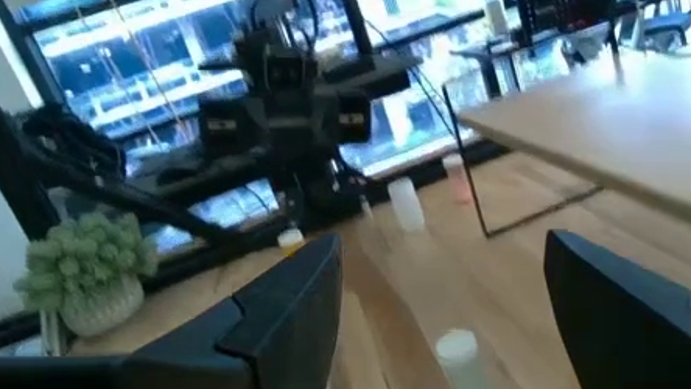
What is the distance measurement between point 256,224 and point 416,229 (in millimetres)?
267

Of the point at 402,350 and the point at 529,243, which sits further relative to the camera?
the point at 529,243

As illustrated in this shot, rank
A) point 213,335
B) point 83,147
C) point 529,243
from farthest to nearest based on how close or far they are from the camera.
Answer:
point 83,147
point 529,243
point 213,335

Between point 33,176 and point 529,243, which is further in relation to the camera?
point 33,176

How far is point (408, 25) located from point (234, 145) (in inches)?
133.11

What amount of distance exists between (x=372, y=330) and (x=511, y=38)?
6.920 ft

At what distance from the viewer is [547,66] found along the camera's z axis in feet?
9.725

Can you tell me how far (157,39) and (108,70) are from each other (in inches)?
15.13

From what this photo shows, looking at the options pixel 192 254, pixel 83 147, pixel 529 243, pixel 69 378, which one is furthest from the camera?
pixel 83 147

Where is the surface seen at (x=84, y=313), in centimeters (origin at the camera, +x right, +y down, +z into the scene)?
(-30.4, 13.9, 64.0)

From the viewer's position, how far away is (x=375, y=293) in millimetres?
531

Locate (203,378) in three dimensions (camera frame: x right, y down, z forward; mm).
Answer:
(-13, 17, 50)

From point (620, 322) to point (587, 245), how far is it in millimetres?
21

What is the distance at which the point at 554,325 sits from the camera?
38.6cm

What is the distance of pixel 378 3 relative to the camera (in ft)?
11.927

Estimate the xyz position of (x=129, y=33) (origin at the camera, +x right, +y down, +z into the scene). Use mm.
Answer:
(-1424, -1078, 3467)

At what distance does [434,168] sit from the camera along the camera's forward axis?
78.9 cm

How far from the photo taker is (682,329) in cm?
6.0

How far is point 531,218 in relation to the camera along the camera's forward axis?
0.555 meters

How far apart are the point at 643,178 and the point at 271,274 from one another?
231 millimetres

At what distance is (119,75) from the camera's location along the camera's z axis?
3527 mm

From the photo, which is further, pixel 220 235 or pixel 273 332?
pixel 220 235

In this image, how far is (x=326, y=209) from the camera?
753 millimetres
